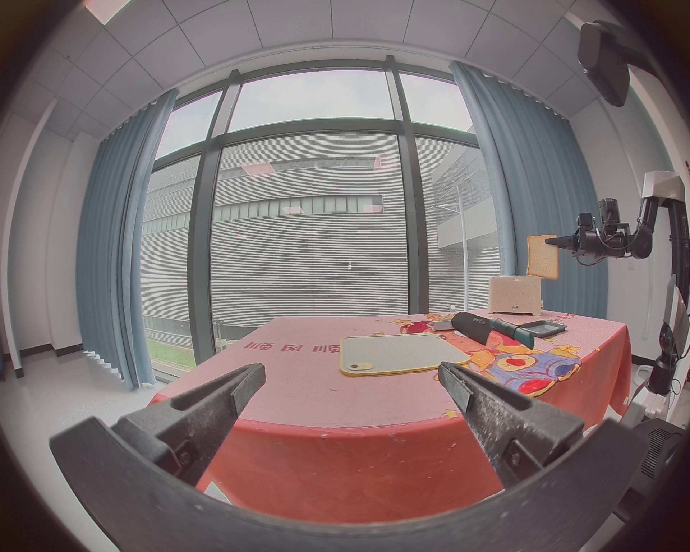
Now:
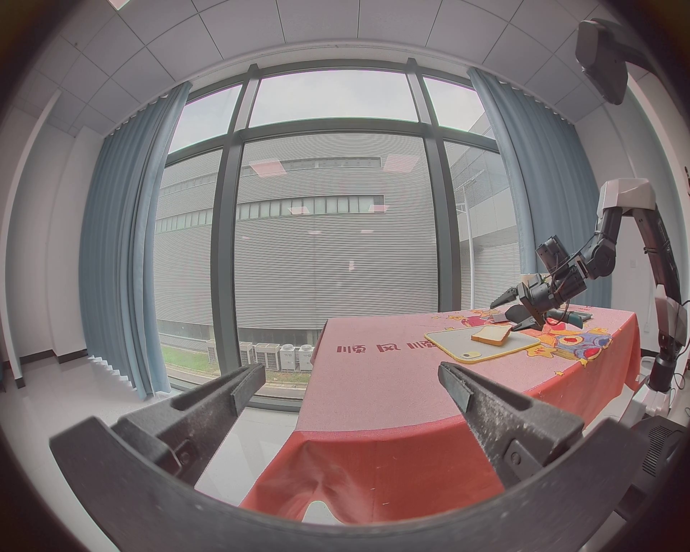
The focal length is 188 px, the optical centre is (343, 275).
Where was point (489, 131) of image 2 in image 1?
[472, 126]
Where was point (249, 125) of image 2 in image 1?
[228, 130]
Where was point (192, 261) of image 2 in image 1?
[175, 261]
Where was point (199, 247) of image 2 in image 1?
[181, 248]
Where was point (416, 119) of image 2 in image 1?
[393, 116]
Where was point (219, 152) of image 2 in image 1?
[200, 158]
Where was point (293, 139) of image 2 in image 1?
[268, 143]
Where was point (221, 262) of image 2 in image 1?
[197, 262]
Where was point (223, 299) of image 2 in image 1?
[200, 297]
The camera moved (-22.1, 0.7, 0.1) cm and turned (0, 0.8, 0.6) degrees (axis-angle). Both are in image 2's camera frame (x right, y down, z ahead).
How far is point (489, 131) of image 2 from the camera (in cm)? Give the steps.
Same point in image 1: (472, 126)
Lens distortion: too large to triangulate
Estimated depth ≈ 108.3 cm
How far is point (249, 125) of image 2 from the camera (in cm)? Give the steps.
Same point in image 1: (228, 130)
Lens distortion: too large to triangulate
Estimated depth ≈ 116.5 cm
